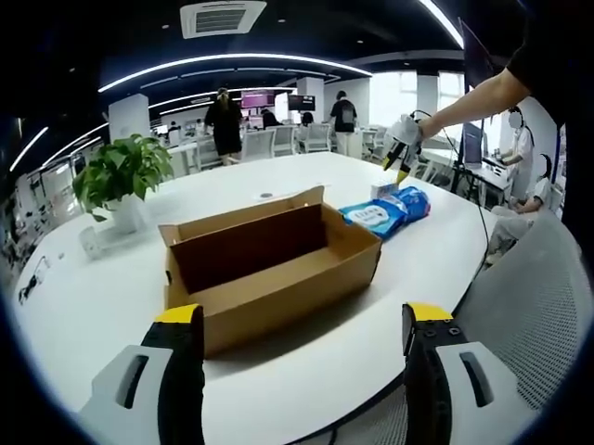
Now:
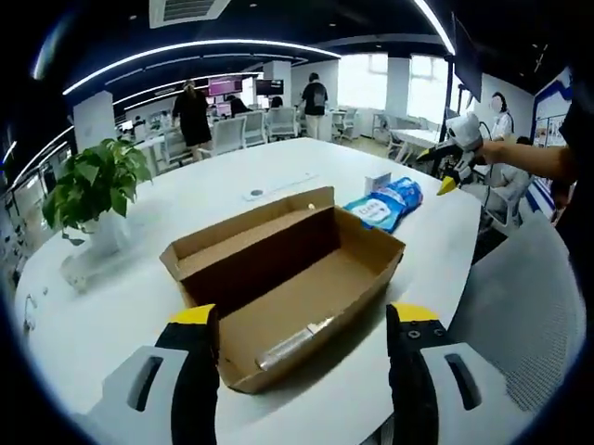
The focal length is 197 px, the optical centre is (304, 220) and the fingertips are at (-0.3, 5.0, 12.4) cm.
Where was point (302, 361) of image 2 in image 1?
[259, 333]
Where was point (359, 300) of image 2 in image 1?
[325, 288]
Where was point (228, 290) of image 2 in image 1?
[214, 267]
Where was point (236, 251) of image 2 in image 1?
[221, 230]
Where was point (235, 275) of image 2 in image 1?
[219, 252]
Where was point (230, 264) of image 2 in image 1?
[216, 243]
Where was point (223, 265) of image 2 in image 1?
[208, 240]
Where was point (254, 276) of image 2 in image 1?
[238, 257]
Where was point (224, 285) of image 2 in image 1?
[210, 261]
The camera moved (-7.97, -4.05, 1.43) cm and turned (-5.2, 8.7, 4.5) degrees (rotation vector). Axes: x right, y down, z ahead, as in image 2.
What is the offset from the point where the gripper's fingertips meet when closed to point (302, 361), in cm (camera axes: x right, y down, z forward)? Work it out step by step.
Match in image 1: (259, 333)
Lens distortion: too large to triangulate
Estimated depth ≈ 19.6 cm
Right of the camera ≈ -0.3 cm
Down from the camera ≈ 17.4 cm
From the fingertips = (right, down, depth) - fingertips = (-0.3, 17.4, 19.6) - (-0.3, 5.0, 12.4) = (0.0, 12.4, 7.2) cm
Between the fingers? no
